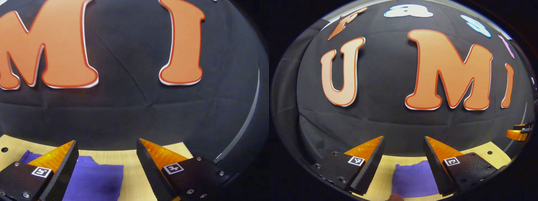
In this photo, of the point at column 69, row 43 and the point at column 134, row 113, the more distant one is the point at column 134, row 113.
From where the picture was taken, the point at column 21, row 134 is about thirteen inches away.
Along the camera's viewing axis, the point at column 173, row 144 is twenty-three inches out.
The image puts the point at column 107, row 42 at a depth of nine inches.
As the crow flies, the point at column 54, row 18 to the point at column 173, row 144 is twenty-nine inches.
